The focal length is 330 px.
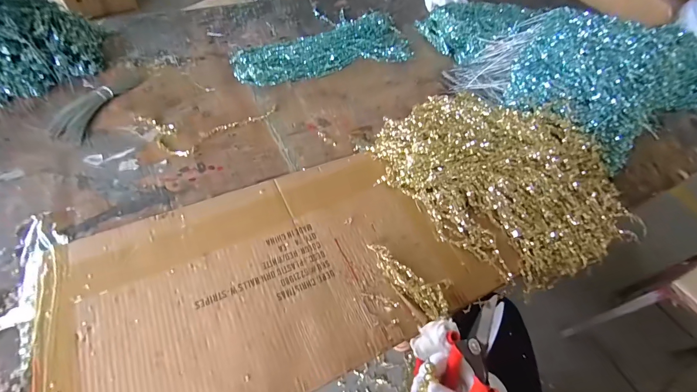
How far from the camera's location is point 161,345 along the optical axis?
0.373m

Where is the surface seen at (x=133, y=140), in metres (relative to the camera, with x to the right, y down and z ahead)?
(-0.358, -0.092, 0.550)

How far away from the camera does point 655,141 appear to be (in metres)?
0.687

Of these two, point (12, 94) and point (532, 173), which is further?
point (12, 94)

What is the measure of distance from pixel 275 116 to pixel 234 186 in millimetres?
171

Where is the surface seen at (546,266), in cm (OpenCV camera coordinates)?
(28.6, 10.2, 47.6)

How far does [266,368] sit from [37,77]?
649 millimetres

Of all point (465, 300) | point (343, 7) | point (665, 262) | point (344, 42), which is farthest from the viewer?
point (665, 262)

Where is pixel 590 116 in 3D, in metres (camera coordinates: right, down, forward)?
(0.385, -0.127, 0.526)

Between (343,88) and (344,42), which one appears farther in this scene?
(344,42)

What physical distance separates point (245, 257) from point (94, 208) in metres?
0.233

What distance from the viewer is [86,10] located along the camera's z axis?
5.652 ft

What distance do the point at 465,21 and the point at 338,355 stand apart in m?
0.786

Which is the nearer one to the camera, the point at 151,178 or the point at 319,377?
the point at 319,377

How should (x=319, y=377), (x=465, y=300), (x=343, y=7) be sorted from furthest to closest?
(x=343, y=7), (x=465, y=300), (x=319, y=377)

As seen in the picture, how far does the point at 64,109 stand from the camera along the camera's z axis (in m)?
0.562

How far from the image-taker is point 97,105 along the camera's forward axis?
583 millimetres

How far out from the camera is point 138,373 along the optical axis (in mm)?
355

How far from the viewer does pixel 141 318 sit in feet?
1.270

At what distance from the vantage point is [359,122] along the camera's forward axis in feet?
2.065

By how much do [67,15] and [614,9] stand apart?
185.2 cm

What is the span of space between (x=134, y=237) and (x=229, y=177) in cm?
15.4

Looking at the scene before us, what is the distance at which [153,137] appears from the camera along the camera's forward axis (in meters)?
0.556
